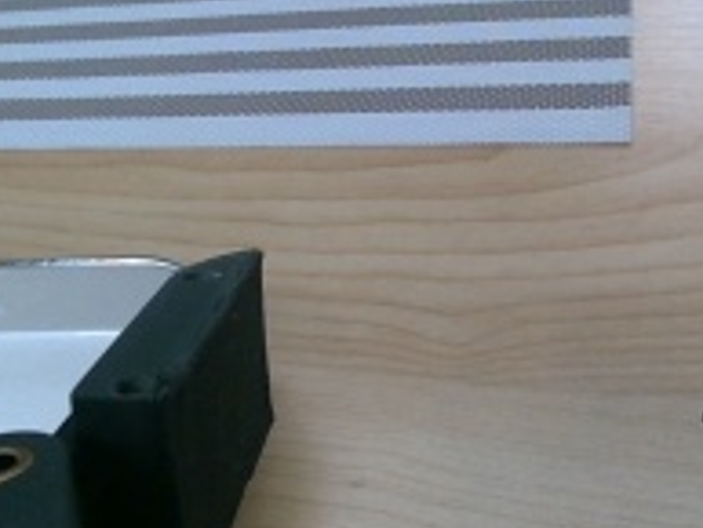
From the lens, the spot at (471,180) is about 0.22 metres away.
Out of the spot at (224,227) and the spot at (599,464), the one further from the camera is the spot at (224,227).
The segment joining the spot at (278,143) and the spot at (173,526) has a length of 0.18 metres.
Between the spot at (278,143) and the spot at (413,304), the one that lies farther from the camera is the spot at (278,143).
